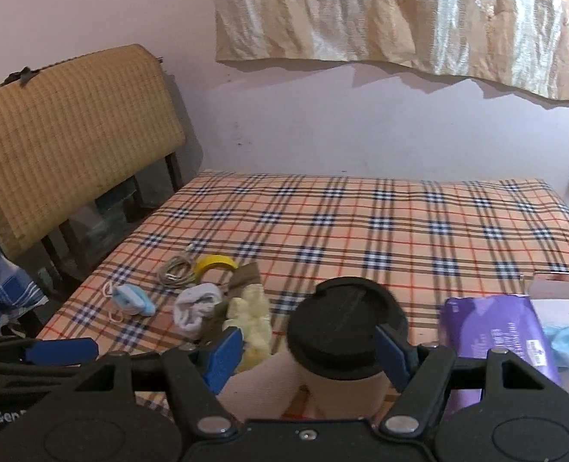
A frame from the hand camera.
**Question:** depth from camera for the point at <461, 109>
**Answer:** approximately 34.9 inches

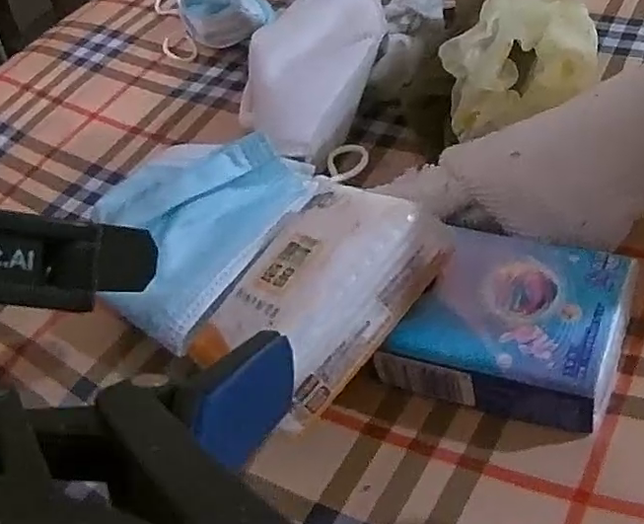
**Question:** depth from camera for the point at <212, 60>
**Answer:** approximately 16.1 inches

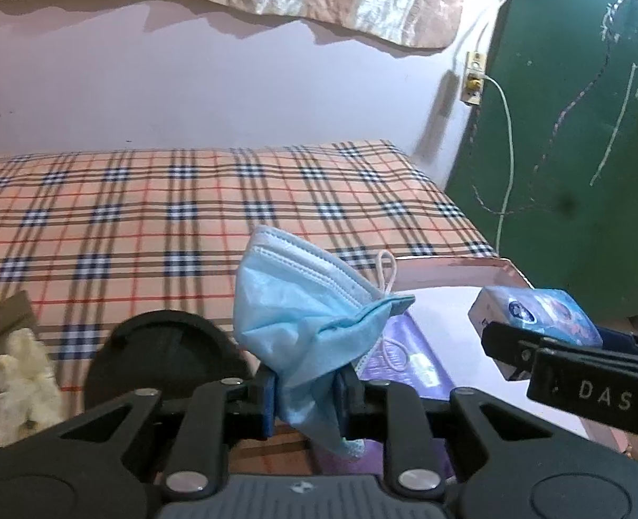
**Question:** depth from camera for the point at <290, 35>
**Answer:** approximately 35.9 inches

